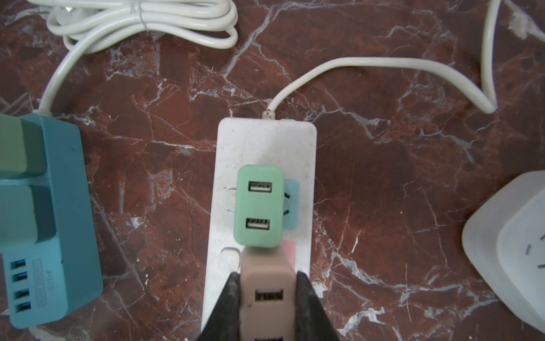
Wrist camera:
the green plug at pixel (x=259, y=207) aperture needed:
1.0 inches.
more remote of the beige plug at pixel (x=267, y=266) and the white strip at pixel (x=265, y=141):
The white strip.
the green plug at pixel (x=259, y=207) distance from lens:
3.9 inches.
